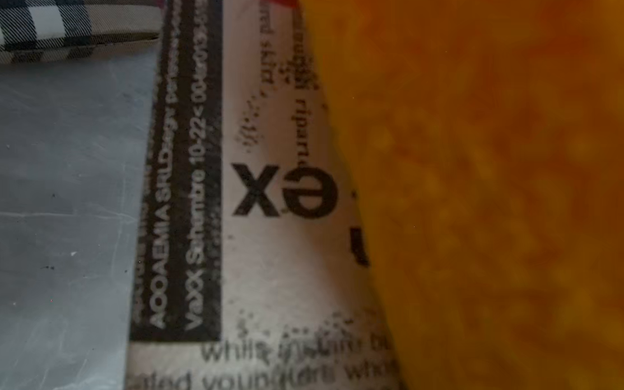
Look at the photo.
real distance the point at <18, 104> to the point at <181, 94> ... 21.1cm
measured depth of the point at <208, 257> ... 6.4cm
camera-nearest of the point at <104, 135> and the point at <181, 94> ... the point at <181, 94>
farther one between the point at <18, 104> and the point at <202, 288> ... the point at <18, 104>
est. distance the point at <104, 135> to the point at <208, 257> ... 22.7cm
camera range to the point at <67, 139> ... 23.1cm
